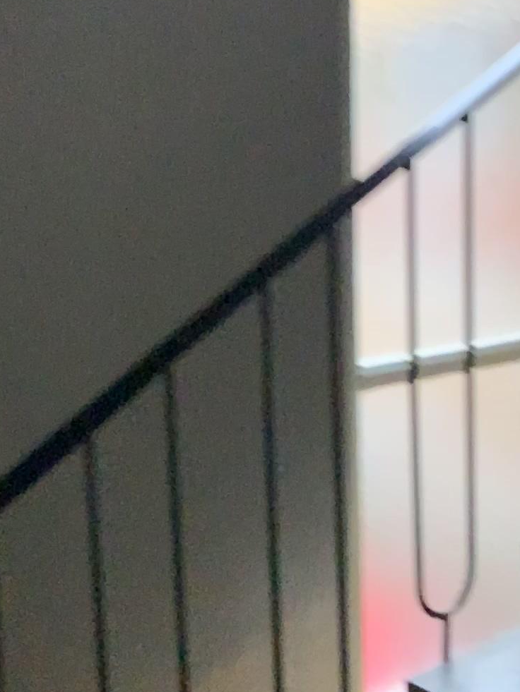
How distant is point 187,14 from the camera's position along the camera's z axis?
1856 millimetres

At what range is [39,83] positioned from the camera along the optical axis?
172 centimetres

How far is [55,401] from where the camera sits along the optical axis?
1831 mm

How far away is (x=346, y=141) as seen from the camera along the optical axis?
2.27 metres

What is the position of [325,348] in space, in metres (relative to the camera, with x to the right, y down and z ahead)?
(0.12, 0.00, 2.14)

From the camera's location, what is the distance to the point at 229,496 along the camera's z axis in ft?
6.81

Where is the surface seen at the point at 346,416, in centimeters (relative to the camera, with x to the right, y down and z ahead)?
(17, 14, 226)

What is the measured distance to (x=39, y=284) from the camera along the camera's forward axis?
178 centimetres

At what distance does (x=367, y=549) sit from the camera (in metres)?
2.63

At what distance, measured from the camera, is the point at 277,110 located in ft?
6.55

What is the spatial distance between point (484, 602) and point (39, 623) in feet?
4.06

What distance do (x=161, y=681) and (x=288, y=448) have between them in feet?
1.54

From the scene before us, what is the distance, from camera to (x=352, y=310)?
7.78ft

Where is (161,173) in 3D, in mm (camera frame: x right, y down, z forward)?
(-165, -289, 1878)
